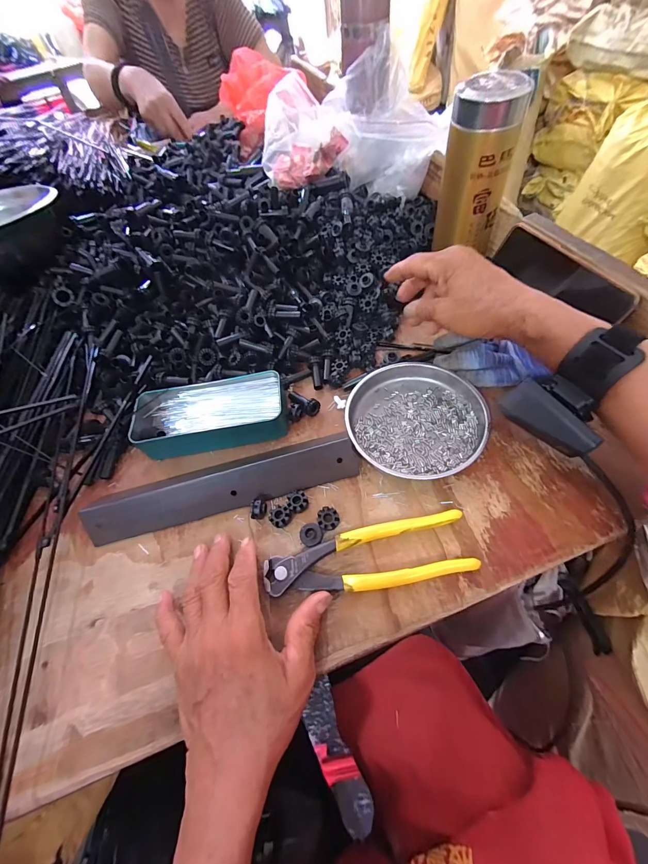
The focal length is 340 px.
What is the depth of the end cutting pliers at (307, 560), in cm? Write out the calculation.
Opposite edges: (273, 597), (474, 557)
Actual size across the view ≈ 16.5 cm
Size in pixels = √((474 - 273)² + (597 - 557)²) = 205 px
Depth = focal length · actual size / size in pixels = 340 · 16.5 / 205 = 27.4 cm
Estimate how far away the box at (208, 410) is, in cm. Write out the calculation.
Opposite edges: (128, 430), (286, 403)
Actual size across the view ≈ 16.8 cm
Size in pixels = √((286 - 128)² + (430 - 403)²) = 160 px
Depth = focal length · actual size / size in pixels = 340 · 16.8 / 160 = 35.7 cm
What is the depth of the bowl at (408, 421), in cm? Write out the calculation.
Opposite edges: (344, 421), (490, 421)
Actual size across the view ≈ 14.4 cm
Size in pixels = 490 - 344 = 146 px
Depth = focal length · actual size / size in pixels = 340 · 14.4 / 146 = 33.5 cm
